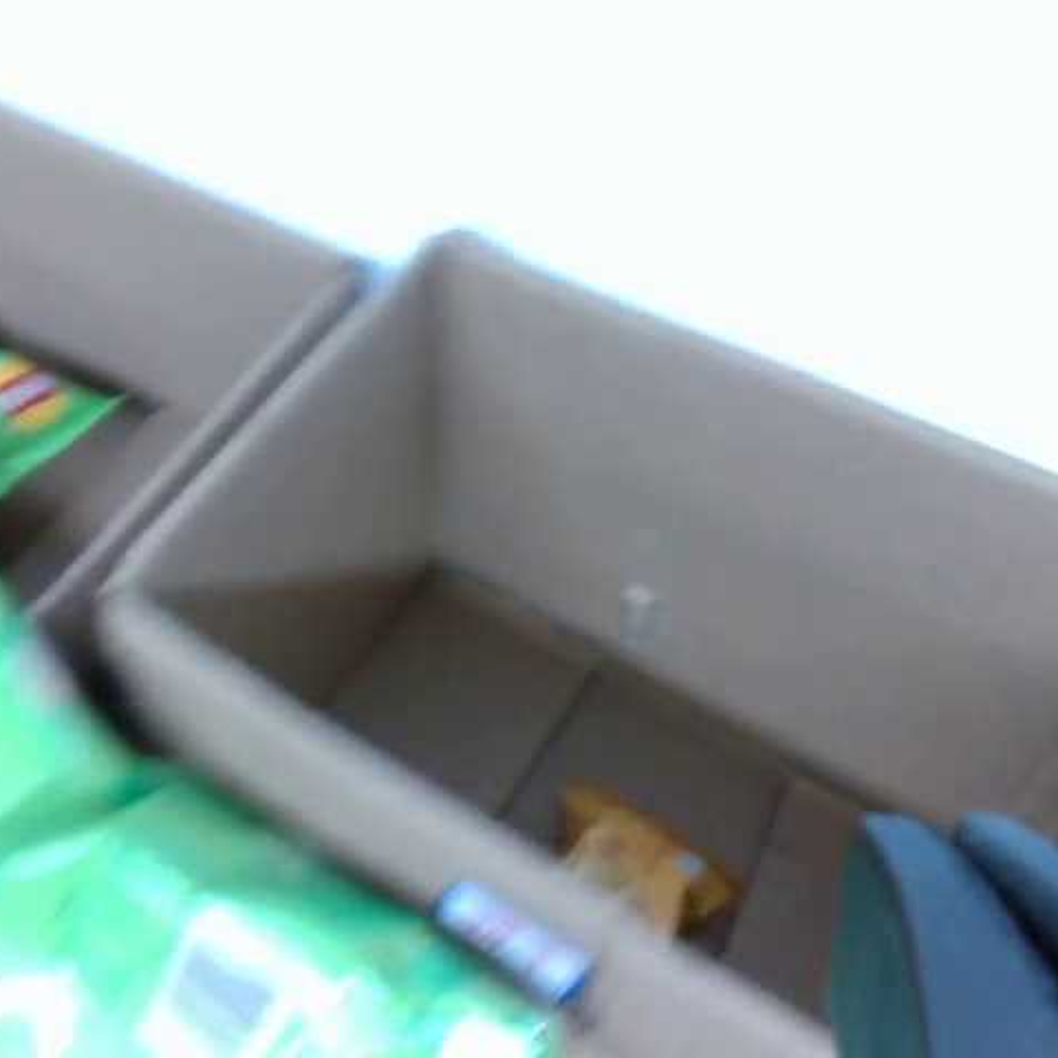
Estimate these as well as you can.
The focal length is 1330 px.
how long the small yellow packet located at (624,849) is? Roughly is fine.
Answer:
6 cm or so.
